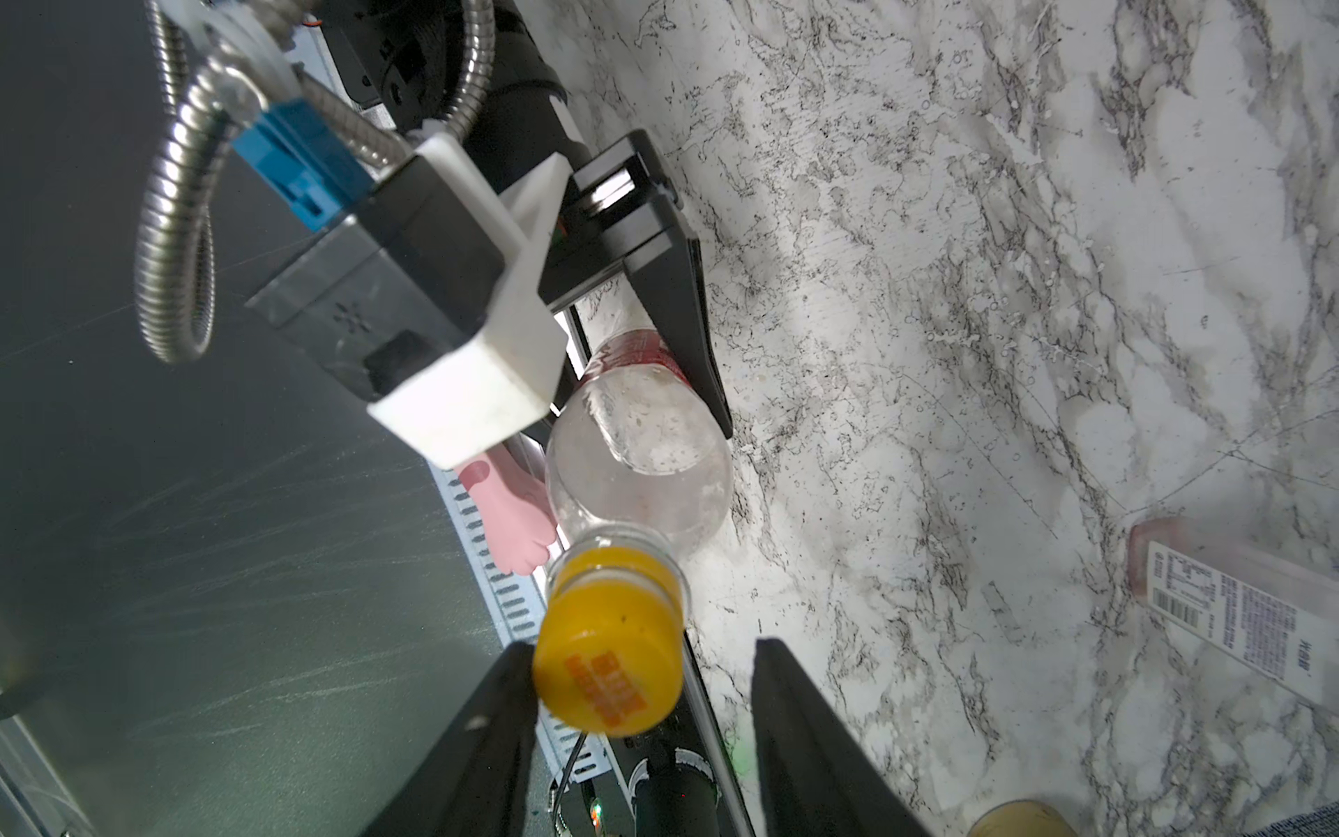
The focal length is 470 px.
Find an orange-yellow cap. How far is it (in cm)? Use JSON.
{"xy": [611, 632], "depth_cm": 7.9}
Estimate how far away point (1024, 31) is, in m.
0.290
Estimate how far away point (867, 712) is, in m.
0.378
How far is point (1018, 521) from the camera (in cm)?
35.1
